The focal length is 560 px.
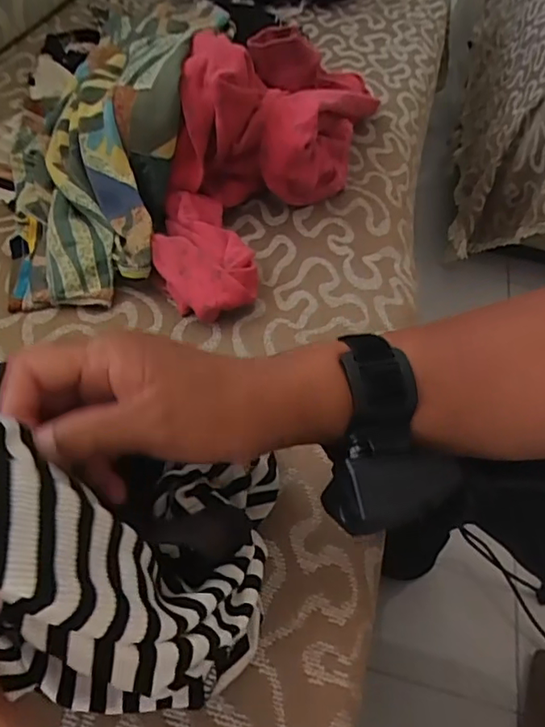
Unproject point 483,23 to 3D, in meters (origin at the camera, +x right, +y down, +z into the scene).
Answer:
(0.426, -0.686, 1.129)

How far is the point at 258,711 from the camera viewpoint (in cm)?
29.3

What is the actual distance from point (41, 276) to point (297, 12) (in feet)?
2.03

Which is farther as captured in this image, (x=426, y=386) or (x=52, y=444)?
(x=426, y=386)

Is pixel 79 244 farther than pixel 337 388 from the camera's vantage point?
Yes

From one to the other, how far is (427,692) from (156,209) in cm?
65.3

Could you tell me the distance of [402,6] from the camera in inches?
32.95

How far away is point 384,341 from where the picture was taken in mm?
304

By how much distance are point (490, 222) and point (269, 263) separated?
2.090ft

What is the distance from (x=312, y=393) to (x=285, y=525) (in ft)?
0.40

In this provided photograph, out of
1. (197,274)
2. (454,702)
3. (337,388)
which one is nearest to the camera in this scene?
(337,388)

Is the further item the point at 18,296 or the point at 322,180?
the point at 322,180

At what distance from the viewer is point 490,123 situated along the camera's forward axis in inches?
39.54

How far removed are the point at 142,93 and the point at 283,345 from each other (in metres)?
0.26

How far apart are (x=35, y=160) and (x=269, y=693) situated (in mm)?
510

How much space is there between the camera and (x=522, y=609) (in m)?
0.76

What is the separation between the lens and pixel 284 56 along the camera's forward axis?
1.984 feet

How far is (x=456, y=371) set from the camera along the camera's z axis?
0.30 m

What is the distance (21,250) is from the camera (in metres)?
0.48

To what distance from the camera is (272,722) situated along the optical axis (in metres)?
0.29

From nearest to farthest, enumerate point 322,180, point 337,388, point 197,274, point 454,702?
point 337,388, point 197,274, point 322,180, point 454,702

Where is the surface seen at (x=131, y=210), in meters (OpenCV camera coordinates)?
(-0.121, -0.131, 0.480)

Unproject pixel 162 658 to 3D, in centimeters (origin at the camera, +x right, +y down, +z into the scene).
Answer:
(-4.2, 11.2, 21.3)
